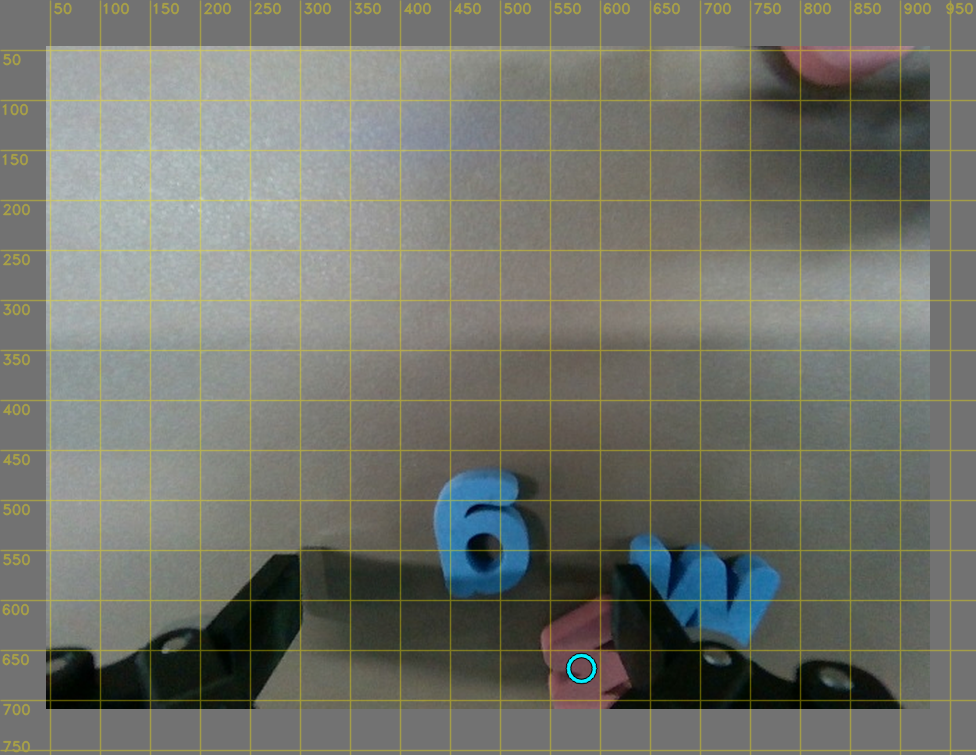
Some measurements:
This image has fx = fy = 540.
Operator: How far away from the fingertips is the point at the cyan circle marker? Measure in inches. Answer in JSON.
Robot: {"answer_in": 1.7}
